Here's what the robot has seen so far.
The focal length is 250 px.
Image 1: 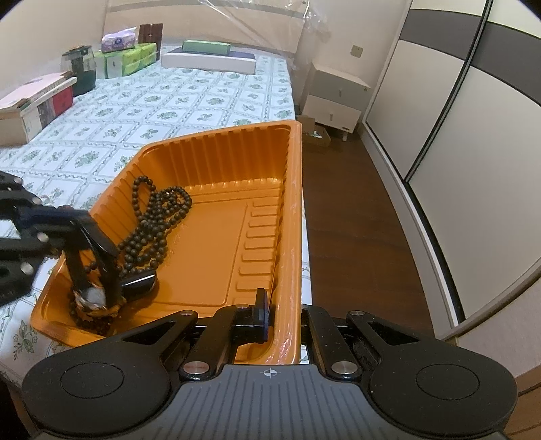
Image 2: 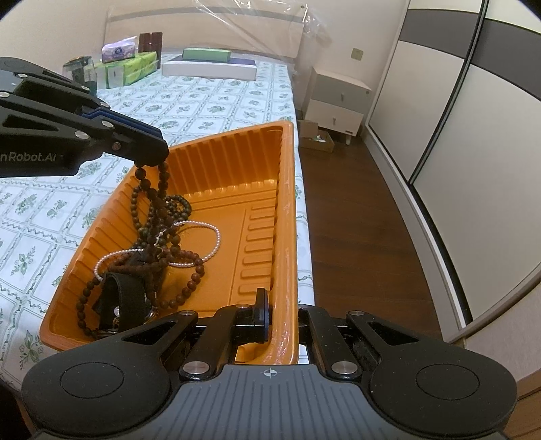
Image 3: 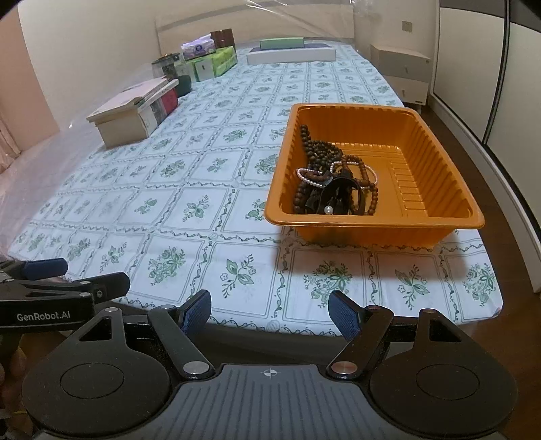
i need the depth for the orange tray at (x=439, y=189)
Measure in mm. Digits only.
249

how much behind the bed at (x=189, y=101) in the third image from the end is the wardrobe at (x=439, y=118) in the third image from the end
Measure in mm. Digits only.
433

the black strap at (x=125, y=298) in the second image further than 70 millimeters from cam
yes

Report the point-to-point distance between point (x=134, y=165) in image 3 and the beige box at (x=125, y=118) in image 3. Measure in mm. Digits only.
168

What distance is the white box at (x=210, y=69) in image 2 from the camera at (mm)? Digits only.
767

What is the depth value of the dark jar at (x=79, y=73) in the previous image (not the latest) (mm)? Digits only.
493

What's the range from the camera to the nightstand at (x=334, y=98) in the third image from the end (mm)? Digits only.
1513

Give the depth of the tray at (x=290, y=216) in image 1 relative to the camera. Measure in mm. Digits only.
149

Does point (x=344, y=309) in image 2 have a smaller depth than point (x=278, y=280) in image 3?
no

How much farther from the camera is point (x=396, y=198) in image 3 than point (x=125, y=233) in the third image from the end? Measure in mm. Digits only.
50

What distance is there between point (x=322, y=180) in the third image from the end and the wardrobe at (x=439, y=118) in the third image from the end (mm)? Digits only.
742

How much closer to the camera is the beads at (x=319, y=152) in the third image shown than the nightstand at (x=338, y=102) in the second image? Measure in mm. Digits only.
1180

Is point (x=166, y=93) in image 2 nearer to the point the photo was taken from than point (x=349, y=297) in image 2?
yes

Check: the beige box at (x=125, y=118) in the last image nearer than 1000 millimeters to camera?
yes

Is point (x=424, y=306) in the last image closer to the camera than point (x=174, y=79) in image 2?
yes

